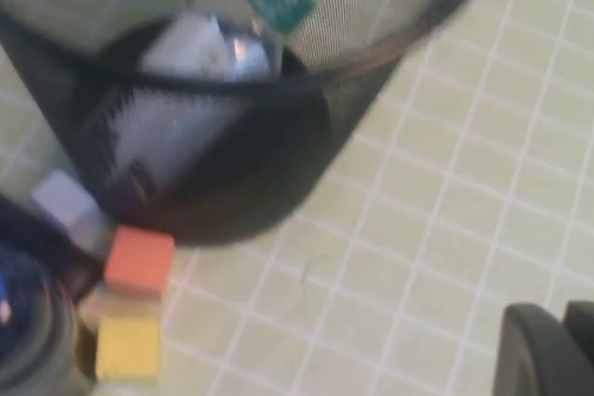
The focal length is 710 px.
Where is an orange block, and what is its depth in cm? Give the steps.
Pixel: (136, 272)
Endpoints: (109, 256), (169, 269)
Size in pixels = sqrt((169 - 109)^2 + (269 - 256)^2) = 61 px
Physical size: about 3.6 cm
Distance from the camera = focal length * physical size / size in pixels = 710 * 3.6 / 61 = 41.9 cm
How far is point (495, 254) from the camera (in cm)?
50.4
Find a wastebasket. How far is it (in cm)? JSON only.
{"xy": [93, 1], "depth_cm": 47.6}
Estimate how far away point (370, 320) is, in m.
0.47
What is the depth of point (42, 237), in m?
0.43
